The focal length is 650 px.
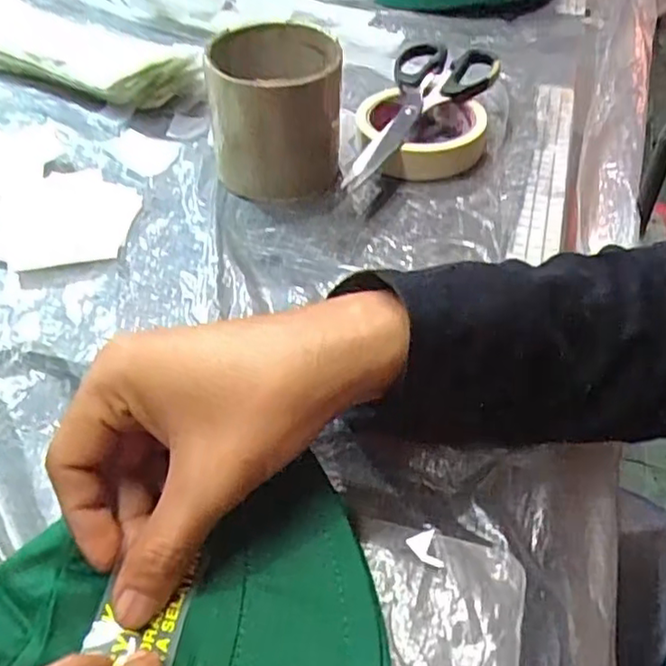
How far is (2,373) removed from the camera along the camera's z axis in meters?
0.349

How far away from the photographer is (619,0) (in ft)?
2.075

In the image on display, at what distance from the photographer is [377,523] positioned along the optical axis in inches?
11.10

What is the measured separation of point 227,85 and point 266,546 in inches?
10.95

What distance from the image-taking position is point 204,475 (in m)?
0.236

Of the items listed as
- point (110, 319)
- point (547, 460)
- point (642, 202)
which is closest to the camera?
point (547, 460)

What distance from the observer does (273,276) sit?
1.294ft

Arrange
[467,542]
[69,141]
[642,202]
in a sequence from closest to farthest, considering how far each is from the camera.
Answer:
[467,542] < [642,202] < [69,141]

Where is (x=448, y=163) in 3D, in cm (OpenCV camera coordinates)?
(8.3, -12.2, 46.4)

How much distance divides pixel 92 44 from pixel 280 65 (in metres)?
0.259

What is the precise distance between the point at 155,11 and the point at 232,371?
56.0cm

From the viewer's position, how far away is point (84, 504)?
248mm

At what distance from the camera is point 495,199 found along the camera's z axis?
44.6 centimetres

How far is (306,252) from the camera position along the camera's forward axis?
0.414m

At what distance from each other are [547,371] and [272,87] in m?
0.234

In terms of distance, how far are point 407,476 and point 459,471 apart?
0.080 ft

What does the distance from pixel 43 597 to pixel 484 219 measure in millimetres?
333

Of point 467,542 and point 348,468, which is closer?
point 467,542

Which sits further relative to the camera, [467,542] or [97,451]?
[467,542]

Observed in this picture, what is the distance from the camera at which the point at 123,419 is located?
0.247 m

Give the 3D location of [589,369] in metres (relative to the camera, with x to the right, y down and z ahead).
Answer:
(0.114, 0.016, 0.287)

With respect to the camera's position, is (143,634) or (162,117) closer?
(143,634)

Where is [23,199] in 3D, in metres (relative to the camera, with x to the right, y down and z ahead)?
(-0.214, -0.092, 0.447)
